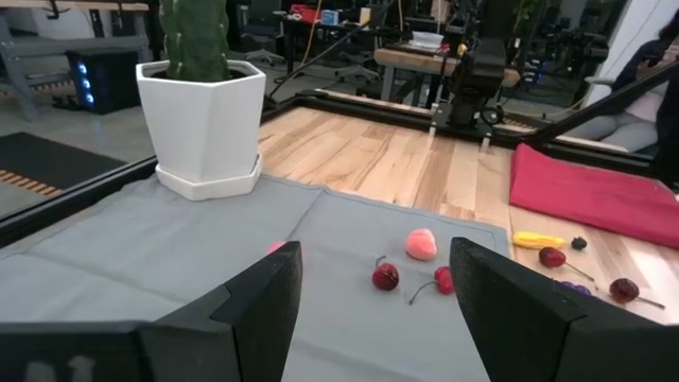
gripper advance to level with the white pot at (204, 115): 26.1 cm
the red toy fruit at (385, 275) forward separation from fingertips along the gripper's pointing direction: 16.5 cm
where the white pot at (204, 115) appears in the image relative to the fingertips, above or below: Above
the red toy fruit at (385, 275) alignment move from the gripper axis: 2.7 cm to the right, 11.5 cm down
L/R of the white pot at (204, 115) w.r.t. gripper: Left
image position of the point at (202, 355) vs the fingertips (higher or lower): Lower
